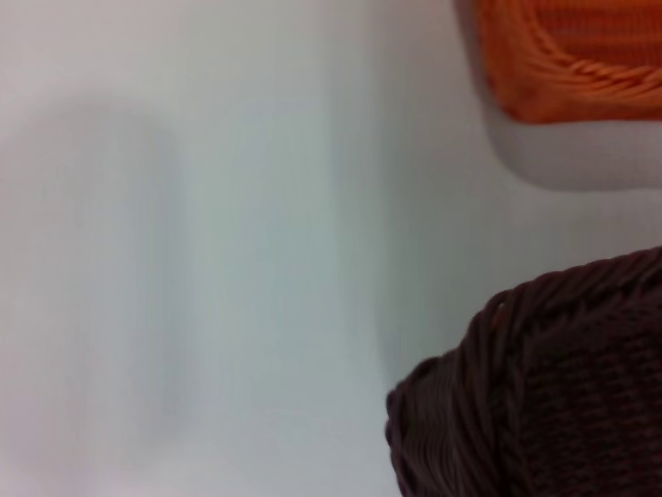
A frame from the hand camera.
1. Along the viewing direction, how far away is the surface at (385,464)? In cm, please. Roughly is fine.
29 cm or so.
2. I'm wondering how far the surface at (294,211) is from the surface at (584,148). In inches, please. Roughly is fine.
Best guess: 7 in.
